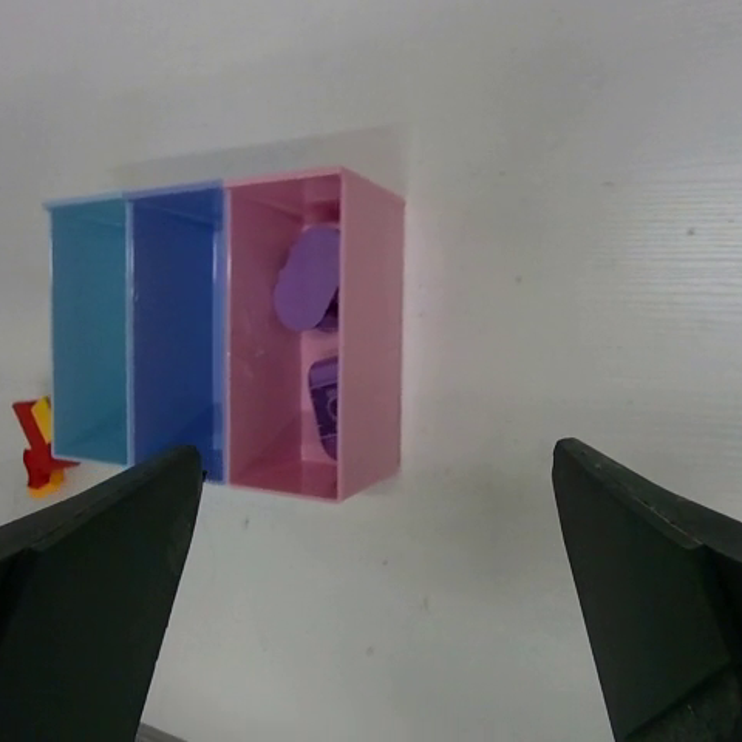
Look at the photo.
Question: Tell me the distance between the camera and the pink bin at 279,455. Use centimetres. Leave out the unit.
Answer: 37.5

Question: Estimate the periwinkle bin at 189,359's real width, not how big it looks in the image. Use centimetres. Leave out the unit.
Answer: 16.1

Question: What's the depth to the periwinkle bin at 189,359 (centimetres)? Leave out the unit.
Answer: 40.6

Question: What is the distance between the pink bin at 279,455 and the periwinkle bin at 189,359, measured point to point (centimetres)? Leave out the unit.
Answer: 9.4

